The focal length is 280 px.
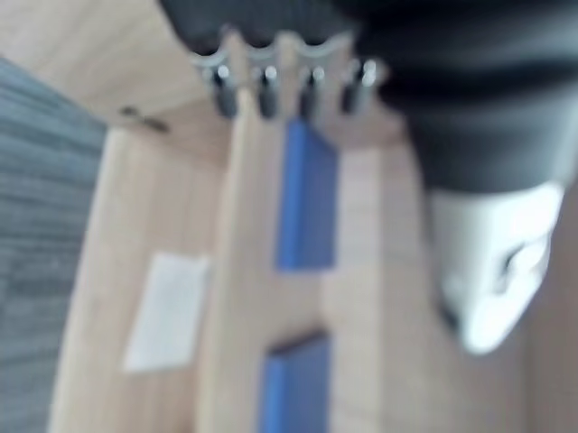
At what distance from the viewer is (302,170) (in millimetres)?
458

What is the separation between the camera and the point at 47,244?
0.55m

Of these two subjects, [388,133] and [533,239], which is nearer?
[533,239]

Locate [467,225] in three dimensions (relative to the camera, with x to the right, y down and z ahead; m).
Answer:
(0.039, -0.002, 0.064)

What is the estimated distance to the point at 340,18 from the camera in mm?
62

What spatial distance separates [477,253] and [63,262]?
72.6 centimetres

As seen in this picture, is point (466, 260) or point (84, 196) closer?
point (466, 260)

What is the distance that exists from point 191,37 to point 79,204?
64.5cm

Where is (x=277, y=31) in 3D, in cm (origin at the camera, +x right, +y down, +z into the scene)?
(-0.5, -5.4, 7.4)

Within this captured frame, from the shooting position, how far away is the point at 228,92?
139 millimetres

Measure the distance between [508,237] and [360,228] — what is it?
0.55m

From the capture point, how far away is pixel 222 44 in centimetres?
11.2

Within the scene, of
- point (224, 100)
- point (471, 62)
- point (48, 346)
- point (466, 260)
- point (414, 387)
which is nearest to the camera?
point (471, 62)

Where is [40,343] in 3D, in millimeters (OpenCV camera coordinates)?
(-515, 221, 564)

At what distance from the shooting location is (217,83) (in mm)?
132

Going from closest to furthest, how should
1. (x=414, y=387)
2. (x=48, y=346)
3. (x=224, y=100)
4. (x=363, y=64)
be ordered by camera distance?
(x=363, y=64) → (x=224, y=100) → (x=414, y=387) → (x=48, y=346)

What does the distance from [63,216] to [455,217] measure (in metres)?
0.70

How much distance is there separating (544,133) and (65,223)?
2.375 ft

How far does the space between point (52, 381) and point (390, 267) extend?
2.433 feet

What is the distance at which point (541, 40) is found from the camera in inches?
1.59

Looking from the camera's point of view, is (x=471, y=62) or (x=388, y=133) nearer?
(x=471, y=62)

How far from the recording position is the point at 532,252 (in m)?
0.07

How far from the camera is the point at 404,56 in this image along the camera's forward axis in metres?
0.05
